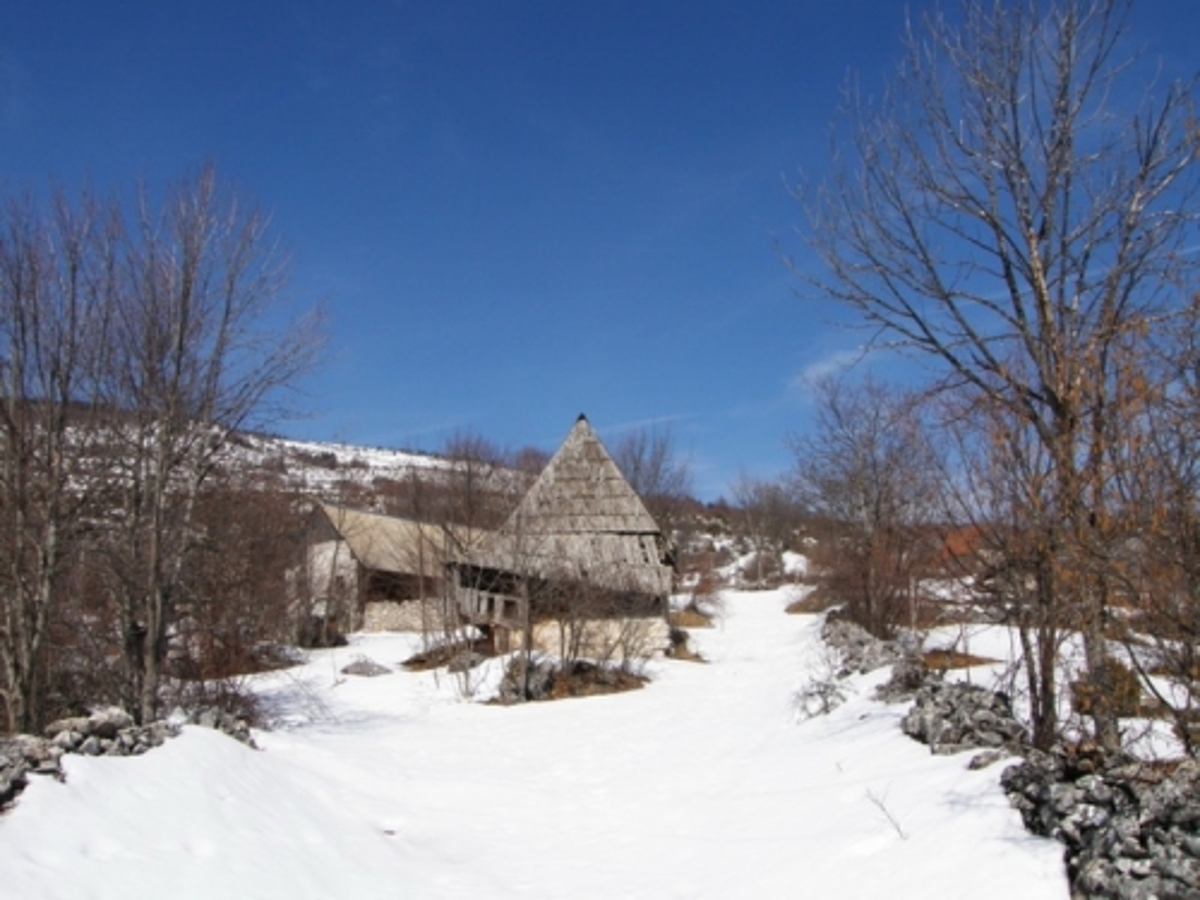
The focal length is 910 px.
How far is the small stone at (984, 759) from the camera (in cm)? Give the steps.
Edge pixels: (967, 769), (1004, 750)
True span ≈ 29.3 cm
Apparent span = √((1004 - 967)² + (769 - 750)²) = 42 px
Distance from the camera = focal length × true span / apparent span = 910 × 29.3 / 42 = 634.8 cm
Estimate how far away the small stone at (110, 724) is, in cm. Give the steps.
Edge pixels: (88, 722), (133, 722)
True span ≈ 33.6 cm
Apparent span = 133 - 88 = 45 px
Distance from the camera = focal length × true span / apparent span = 910 × 33.6 / 45 = 679.5 cm
